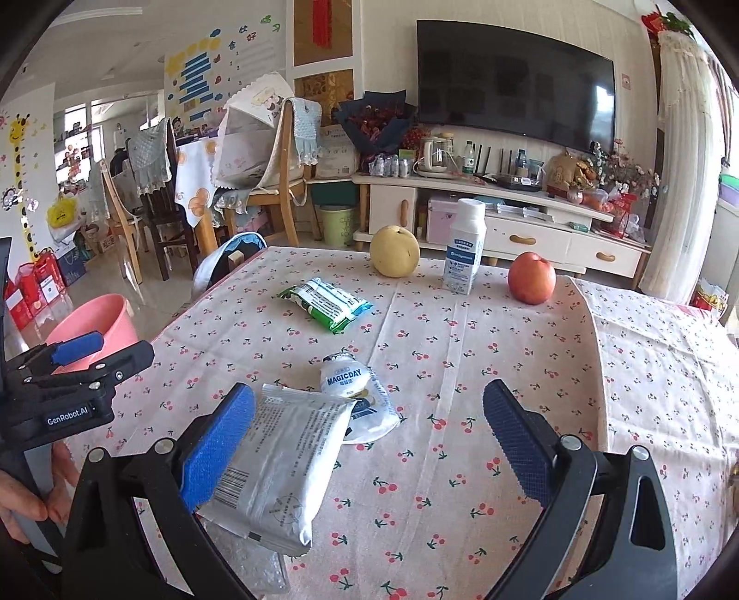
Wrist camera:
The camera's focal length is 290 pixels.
the white milk bottle - width	1.9 inches
viewer distance to the red apple	14.2 inches
